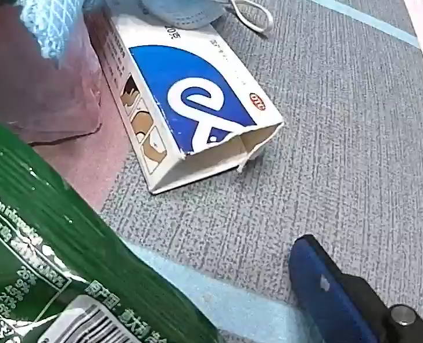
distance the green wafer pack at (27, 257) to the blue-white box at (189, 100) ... 3.3 inches.
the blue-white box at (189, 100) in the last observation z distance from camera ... 5.0 inches.
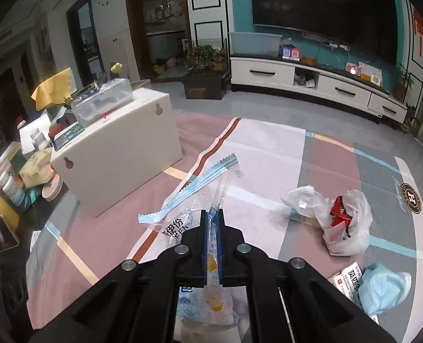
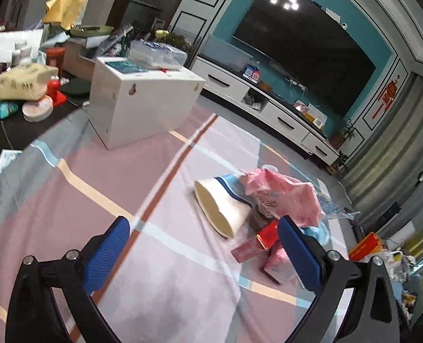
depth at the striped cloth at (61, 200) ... 6.3 inches.
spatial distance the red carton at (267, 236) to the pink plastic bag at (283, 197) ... 2.1 inches.
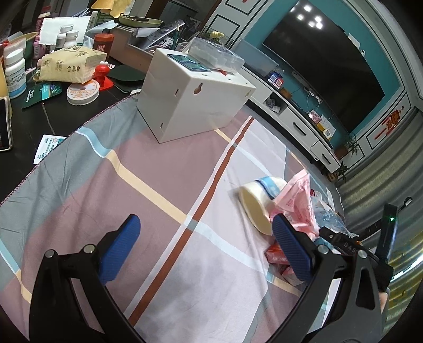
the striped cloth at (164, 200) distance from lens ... 7.8 inches.
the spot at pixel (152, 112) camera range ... 9.1 inches.
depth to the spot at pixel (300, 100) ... 65.9 inches.
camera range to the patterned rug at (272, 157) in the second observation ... 11.3 inches.
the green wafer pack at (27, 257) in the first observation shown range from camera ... 2.3 inches.
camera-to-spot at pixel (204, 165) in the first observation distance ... 4.9 inches.
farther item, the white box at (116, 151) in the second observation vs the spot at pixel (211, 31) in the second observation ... The spot at pixel (211, 31) in the second observation.
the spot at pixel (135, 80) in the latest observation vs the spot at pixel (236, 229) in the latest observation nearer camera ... The spot at pixel (236, 229) in the latest observation.
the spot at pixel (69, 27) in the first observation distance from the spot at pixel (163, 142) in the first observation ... 2.0 inches.
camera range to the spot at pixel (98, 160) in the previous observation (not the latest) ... 9.0 inches.
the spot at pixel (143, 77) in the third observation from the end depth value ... 89.7 inches.
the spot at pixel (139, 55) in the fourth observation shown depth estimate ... 11.4 inches.
